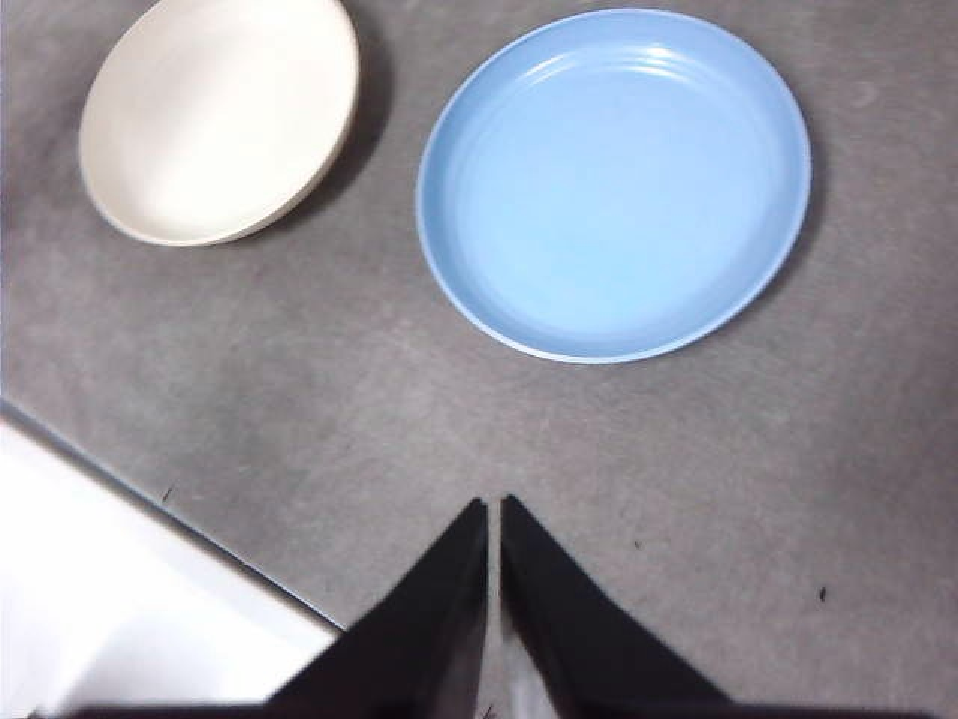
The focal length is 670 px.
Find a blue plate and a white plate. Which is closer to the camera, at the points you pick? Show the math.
Blue plate: at (614, 183), depth: about 37.1 cm
White plate: at (217, 114), depth: about 45.1 cm
Compare the depths: 37.1 < 45.1
Closer to the camera: blue plate
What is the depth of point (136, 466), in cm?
40.3
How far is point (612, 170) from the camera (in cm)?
37.4
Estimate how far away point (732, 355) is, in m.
0.335
